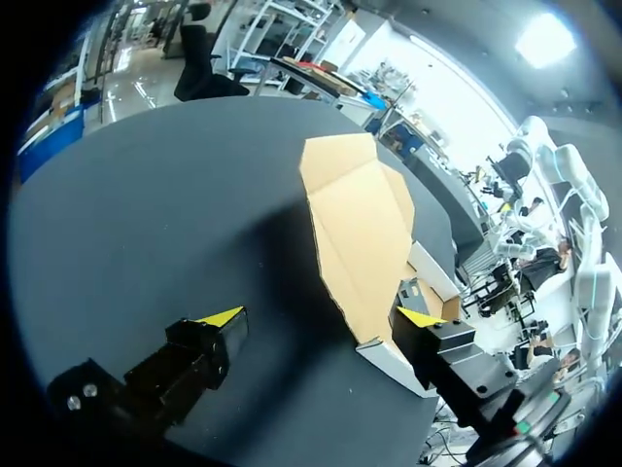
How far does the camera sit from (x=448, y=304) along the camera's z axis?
317mm

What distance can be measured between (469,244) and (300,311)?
1.332 m

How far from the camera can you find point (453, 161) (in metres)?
3.424

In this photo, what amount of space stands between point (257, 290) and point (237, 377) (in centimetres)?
8.4

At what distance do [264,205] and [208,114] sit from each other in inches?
10.05

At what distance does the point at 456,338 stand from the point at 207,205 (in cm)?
24.1

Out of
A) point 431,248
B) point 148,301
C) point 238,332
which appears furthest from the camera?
point 431,248

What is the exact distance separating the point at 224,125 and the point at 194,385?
0.382 meters

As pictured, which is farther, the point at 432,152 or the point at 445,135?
the point at 445,135

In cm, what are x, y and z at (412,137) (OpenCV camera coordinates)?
(178.7, -199.2, 331.4)

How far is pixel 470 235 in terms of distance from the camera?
3.446ft

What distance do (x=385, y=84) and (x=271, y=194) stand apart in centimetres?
469.0

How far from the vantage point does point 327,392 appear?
0.155 meters

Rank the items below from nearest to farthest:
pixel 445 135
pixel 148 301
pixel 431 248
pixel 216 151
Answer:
pixel 148 301
pixel 216 151
pixel 431 248
pixel 445 135

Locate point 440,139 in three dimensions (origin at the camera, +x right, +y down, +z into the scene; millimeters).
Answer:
(2510, -2104, 3347)

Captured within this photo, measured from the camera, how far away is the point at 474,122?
2731 millimetres

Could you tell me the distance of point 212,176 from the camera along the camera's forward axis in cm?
22.6

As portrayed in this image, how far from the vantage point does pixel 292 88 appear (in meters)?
2.826

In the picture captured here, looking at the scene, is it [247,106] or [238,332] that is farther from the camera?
[247,106]

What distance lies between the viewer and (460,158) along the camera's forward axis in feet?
10.828

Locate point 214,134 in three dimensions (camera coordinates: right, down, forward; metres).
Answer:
(-0.174, -0.174, 0.272)

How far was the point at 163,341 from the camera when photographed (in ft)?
0.366

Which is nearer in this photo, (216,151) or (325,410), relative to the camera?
(325,410)
